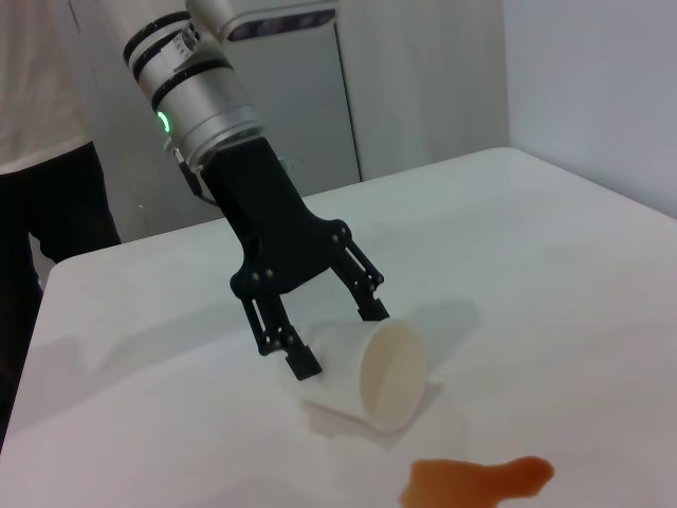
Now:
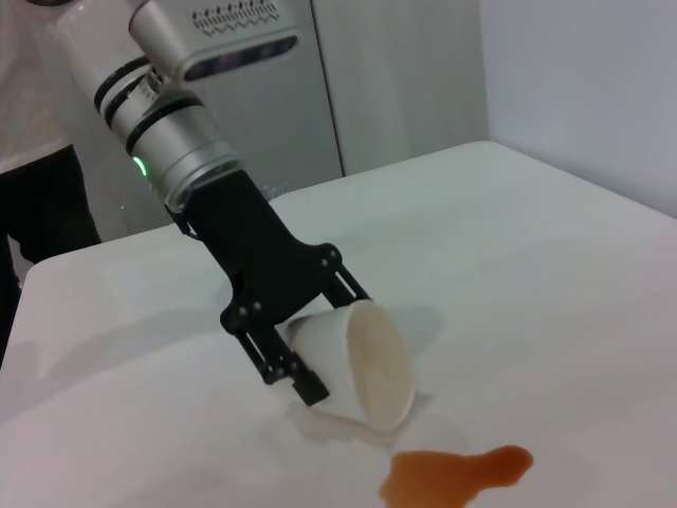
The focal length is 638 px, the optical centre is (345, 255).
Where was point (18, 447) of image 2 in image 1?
[40, 444]
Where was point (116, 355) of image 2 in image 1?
[138, 355]
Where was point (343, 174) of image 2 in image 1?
[360, 179]
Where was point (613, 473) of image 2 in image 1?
[635, 487]
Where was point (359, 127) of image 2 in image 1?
[377, 131]
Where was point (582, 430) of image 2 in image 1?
[604, 442]
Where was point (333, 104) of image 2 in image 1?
[352, 107]
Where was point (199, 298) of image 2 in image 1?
[219, 300]
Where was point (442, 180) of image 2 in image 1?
[462, 186]
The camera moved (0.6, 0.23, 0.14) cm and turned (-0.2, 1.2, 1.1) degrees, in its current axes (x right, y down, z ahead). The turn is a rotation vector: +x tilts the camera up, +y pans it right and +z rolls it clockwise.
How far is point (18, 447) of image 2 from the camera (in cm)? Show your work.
Match in image 1: (40, 444)
Lens distortion: small
Without the rotation = (40, 444) rotated by (0.2, -1.2, -1.1) degrees = (27, 450)
Shift in x = 27 − 18 = 9 px, too small to triangulate
Depth by eye ≈ 44.8 cm
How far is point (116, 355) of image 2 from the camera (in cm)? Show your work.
Match in image 1: (138, 355)
Lens distortion: small
Without the rotation = (138, 355) rotated by (0.2, -1.2, -1.1) degrees = (125, 358)
Shift in x = 125 − 116 = 9 px, too small to triangulate
Depth by eye ≈ 53.4 cm
